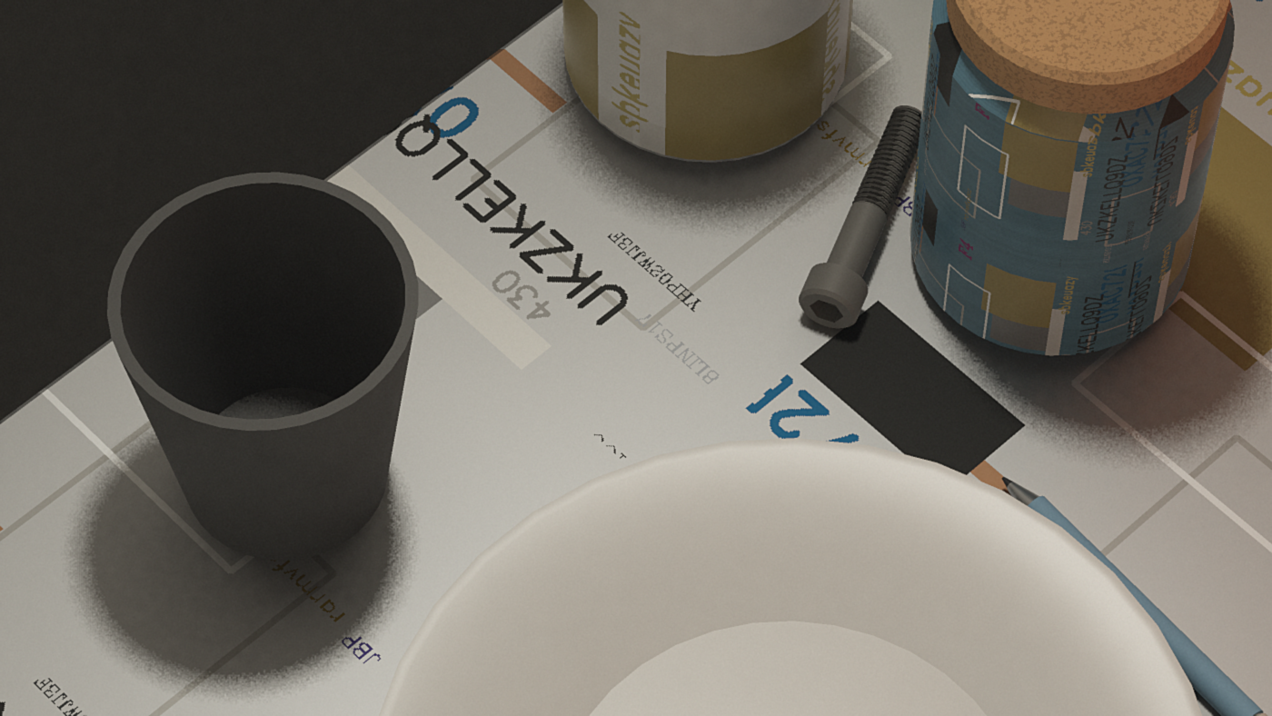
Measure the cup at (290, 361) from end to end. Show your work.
Real size ~ 9.3 cm
Edges: (207, 183), (366, 522)
Size in the image = sqrt((366 - 207)**2 + (522 - 183)**2) = 374 px
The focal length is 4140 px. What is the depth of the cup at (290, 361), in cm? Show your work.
Distance from the camera = focal length * real size / size in the image = 4140 * 9.3 / 374 = 102.9 cm
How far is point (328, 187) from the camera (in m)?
0.964
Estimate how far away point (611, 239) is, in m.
1.048
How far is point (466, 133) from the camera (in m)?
1.066
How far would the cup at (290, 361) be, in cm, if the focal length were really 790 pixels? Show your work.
Distance from the camera = focal length * real size / size in the image = 790 * 9.3 / 374 = 19.6 cm
